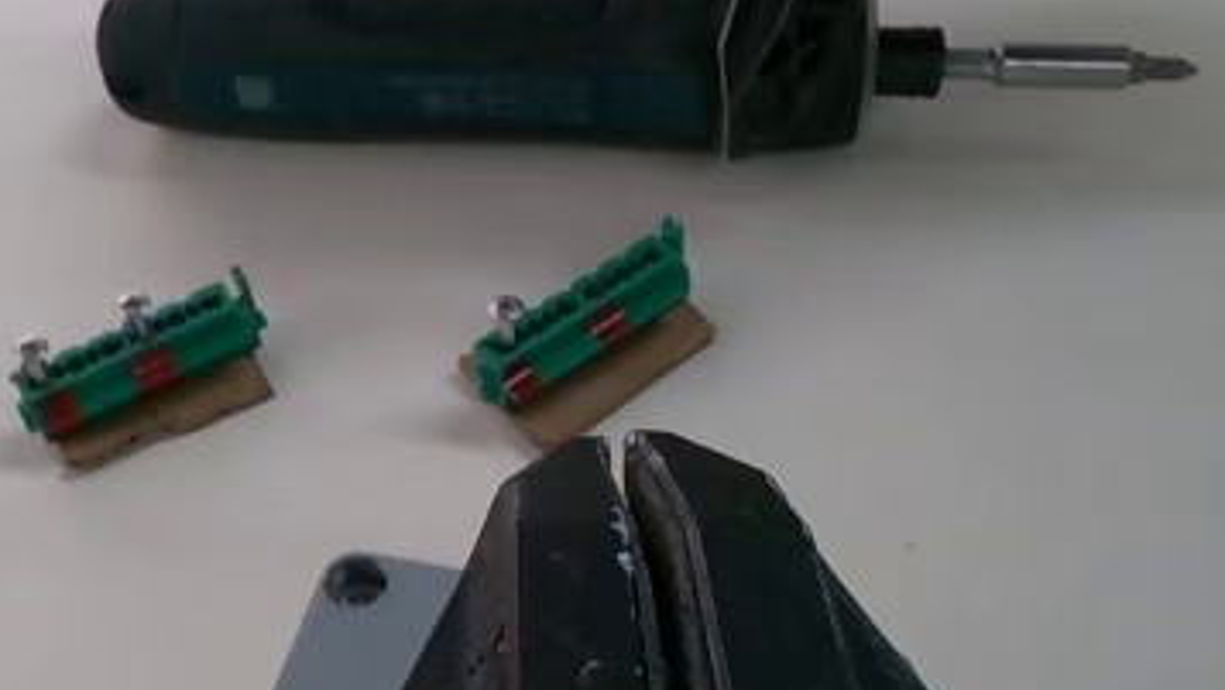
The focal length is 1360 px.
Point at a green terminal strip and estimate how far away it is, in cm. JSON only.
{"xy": [643, 283], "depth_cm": 25.8}
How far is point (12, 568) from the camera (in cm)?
24.7
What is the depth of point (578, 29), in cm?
29.1
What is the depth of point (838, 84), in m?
0.287
